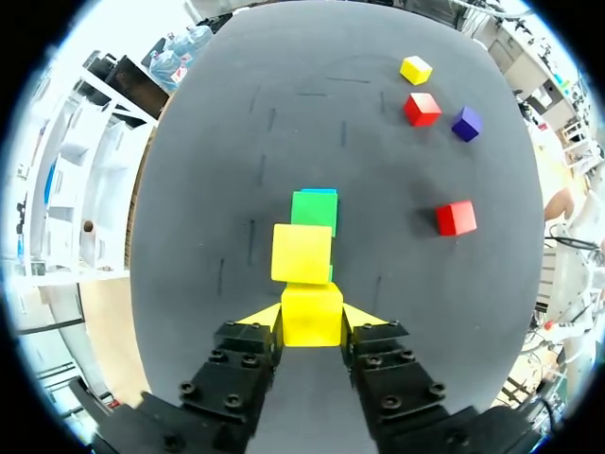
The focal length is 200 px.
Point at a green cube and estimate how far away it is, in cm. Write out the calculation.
Position in the image: (314, 208)
Edge pixels: (291, 212), (335, 215)
Apparent size = √((335 − 291)² + (215 − 212)²) = 44 px
True size ≈ 3.0 cm
Depth = focal length × true size / apparent size = 200 × 3.0 / 44 = 13.6 cm
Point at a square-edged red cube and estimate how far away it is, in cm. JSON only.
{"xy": [457, 221], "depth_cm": 15.0}
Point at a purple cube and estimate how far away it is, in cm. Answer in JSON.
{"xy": [467, 127], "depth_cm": 15.9}
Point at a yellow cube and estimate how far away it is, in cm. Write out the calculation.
Position in the image: (301, 246)
Edge pixels: (299, 282), (303, 225)
Apparent size = √((303 − 299)² + (282 − 225)²) = 57 px
True size ≈ 3.0 cm
Depth = focal length × true size / apparent size = 200 × 3.0 / 57 = 10.5 cm
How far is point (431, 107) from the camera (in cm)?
15.8
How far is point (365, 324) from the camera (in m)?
0.080
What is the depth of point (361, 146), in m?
0.193
